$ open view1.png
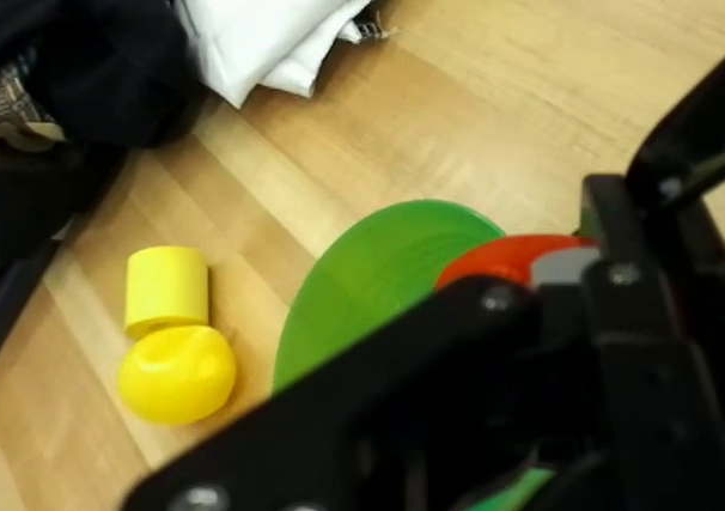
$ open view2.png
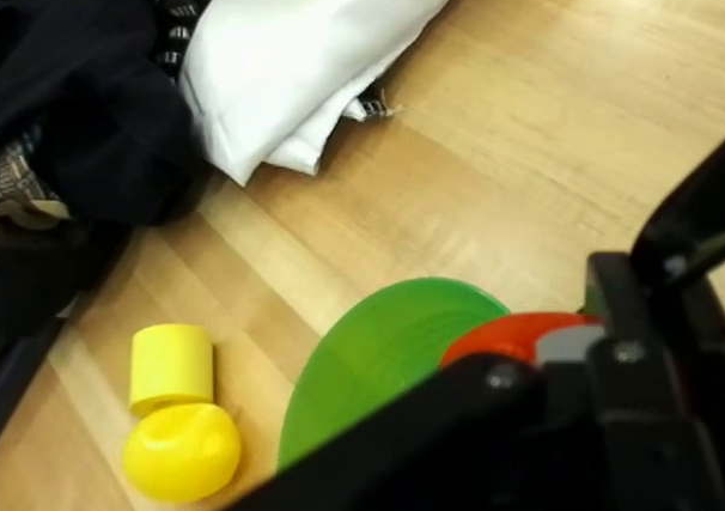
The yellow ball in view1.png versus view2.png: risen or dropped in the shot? risen
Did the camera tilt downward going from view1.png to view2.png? no
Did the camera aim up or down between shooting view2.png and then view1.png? down
